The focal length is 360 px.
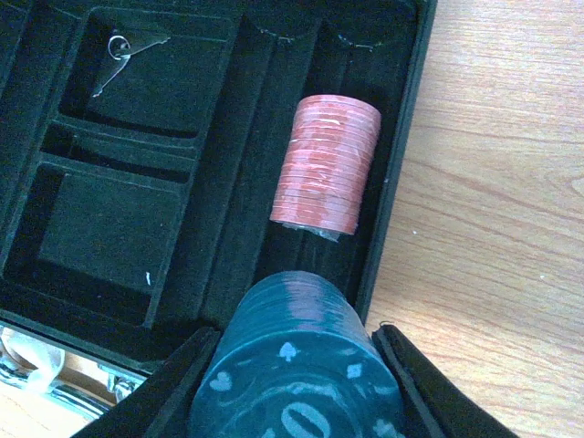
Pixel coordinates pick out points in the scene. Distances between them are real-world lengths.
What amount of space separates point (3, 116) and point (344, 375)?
0.269 m

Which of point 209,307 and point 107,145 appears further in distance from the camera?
point 107,145

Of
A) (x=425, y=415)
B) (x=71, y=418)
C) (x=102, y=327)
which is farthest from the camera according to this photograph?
(x=71, y=418)

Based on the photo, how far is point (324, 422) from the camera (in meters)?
0.065

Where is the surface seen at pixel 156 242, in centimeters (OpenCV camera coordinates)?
(-7.5, 1.3, 19.6)

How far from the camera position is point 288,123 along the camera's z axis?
0.605ft

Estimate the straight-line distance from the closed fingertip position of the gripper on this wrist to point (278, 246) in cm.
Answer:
8.5

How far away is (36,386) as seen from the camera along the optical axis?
19.4cm

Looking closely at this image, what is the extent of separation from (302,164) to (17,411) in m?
0.217

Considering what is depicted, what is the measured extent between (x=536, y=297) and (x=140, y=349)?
0.594 ft

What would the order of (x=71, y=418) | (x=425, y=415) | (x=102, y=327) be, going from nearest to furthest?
(x=425, y=415), (x=102, y=327), (x=71, y=418)

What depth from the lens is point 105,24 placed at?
218mm

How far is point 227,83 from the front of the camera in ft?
0.617

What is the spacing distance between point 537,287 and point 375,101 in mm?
114

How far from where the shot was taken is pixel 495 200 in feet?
0.557

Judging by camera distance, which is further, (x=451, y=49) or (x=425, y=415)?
(x=451, y=49)

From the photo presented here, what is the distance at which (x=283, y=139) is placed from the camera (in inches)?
7.25

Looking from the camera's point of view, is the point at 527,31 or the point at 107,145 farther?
the point at 107,145

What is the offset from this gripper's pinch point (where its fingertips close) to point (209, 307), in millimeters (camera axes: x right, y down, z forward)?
(-43, 11, 84)

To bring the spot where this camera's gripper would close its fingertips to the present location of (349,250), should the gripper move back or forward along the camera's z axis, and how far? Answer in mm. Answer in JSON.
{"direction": "forward", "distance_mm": 66}

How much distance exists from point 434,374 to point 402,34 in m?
0.159

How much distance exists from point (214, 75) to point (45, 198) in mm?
123

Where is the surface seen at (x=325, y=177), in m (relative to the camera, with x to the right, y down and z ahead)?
(0.013, -0.017, 0.147)

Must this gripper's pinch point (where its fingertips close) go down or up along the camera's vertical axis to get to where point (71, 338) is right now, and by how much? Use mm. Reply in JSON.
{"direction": "down", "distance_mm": 22}

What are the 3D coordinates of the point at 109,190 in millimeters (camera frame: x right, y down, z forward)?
(-107, -16, 207)

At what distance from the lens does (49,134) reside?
20.4cm

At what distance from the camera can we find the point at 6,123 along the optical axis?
0.736 feet
